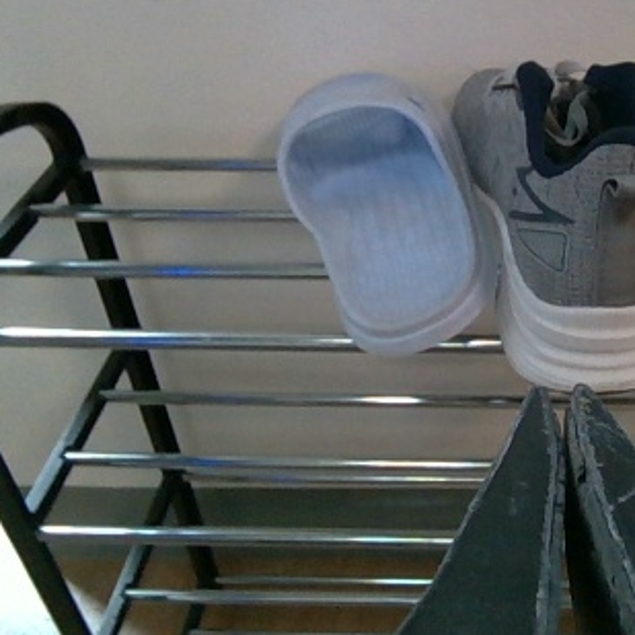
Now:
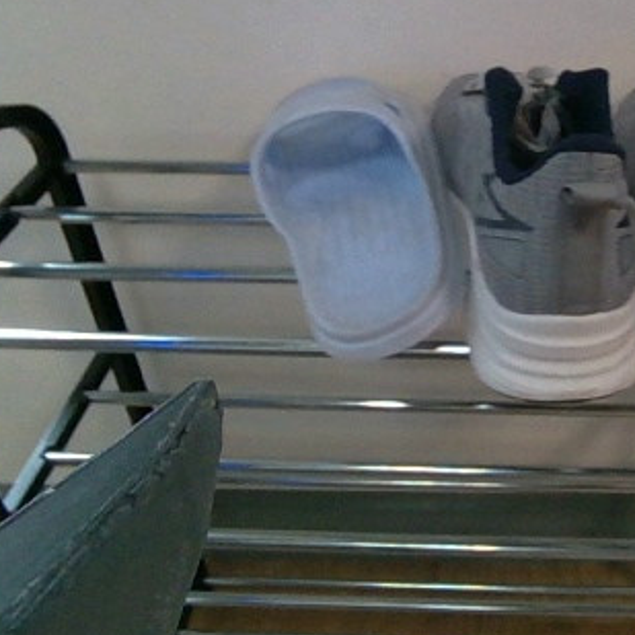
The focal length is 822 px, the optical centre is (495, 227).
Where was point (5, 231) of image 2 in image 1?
[25, 229]
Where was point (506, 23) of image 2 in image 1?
[525, 18]
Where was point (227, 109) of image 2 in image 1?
[244, 106]
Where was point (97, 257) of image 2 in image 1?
[112, 255]
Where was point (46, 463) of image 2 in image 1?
[65, 463]
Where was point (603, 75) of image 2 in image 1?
[634, 68]
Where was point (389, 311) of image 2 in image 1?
[423, 305]
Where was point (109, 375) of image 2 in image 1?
[124, 373]
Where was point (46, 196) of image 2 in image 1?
[62, 194]
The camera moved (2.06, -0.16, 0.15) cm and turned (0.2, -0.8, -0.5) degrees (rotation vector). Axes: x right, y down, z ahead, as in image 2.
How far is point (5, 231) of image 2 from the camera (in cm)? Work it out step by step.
Match in image 1: (25, 229)
Lens distortion: too large to triangulate
Estimated depth ≈ 49.0 cm
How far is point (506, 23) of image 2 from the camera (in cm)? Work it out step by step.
Match in image 1: (525, 18)
Lens distortion: small
Without the rotation = (525, 18) rotated by (-0.2, 0.8, 0.5) degrees = (538, 21)
Shift in x = 538 - 506 = 32 px
Pixels from centre = 538 - 495 = 43 px
Depth = (focal length × move right - pixels from centre × move ahead) / shift = (822 × 2.06 - 43 × 0.15) / 32 = (1693.32 - 6.45) / 32 = 1686.87 / 32 = 52.7 cm
